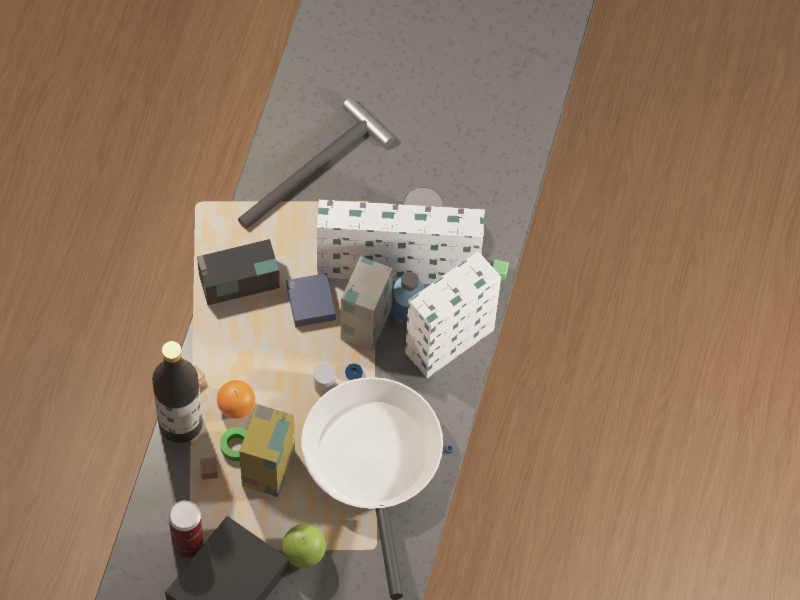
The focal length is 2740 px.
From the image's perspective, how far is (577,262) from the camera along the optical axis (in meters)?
5.540

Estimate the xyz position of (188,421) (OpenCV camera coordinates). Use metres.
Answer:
(-0.356, 0.204, 4.607)

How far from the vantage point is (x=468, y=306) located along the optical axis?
4598 mm

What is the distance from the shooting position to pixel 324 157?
4896 millimetres

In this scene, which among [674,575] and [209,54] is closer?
[674,575]

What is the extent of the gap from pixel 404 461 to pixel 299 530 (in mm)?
238

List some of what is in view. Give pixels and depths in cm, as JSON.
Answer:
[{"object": "bottle", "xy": [404, 294], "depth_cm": 469.7}]

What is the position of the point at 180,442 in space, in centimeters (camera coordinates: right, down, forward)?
(-37.5, 24.3, 467.7)

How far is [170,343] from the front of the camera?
14.531 feet

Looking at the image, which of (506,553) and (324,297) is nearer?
(324,297)

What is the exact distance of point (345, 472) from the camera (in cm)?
465.9

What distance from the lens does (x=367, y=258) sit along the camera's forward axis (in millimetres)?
4742

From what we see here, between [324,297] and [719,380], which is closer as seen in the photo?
[324,297]

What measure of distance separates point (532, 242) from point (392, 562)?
1200 millimetres

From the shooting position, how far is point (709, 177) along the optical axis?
5.631 metres

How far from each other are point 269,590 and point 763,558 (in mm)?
1169

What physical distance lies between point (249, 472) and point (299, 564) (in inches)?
6.92

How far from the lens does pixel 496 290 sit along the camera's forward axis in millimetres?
4631
